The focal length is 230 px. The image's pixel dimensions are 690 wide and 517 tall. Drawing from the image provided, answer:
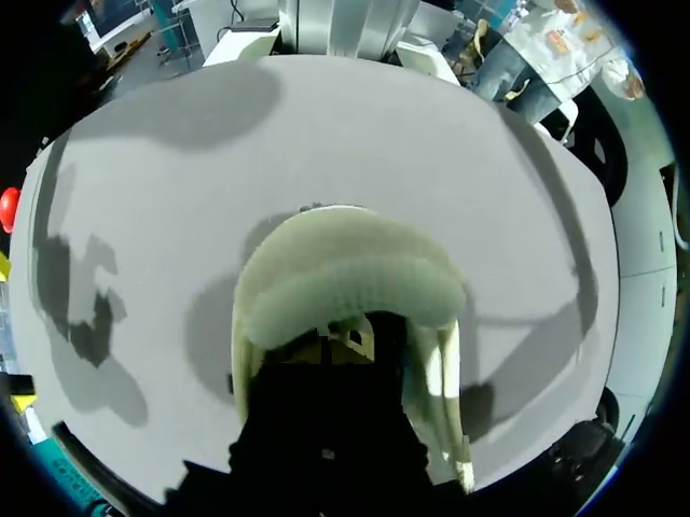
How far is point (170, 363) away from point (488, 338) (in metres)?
0.27

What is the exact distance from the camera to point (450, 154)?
0.600 ft

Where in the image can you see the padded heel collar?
[345,285]

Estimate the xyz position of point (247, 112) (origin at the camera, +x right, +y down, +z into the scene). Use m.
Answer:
(-0.080, -0.131, 0.166)

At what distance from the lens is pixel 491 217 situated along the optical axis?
178mm

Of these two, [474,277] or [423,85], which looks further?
[423,85]

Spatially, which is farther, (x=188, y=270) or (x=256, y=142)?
(x=256, y=142)

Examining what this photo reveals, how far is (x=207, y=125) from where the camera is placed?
15.9 centimetres

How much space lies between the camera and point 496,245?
17.4 cm

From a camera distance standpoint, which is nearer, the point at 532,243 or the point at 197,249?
the point at 197,249

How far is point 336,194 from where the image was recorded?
162mm

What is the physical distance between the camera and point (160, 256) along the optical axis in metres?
0.14

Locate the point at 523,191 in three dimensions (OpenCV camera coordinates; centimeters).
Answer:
(22.1, -7.7, 19.3)

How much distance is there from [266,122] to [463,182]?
18.3 cm

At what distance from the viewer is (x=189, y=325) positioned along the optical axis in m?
0.14

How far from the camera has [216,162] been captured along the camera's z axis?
155 mm

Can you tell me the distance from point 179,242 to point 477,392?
28.2 centimetres

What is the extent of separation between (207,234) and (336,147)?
0.12 m
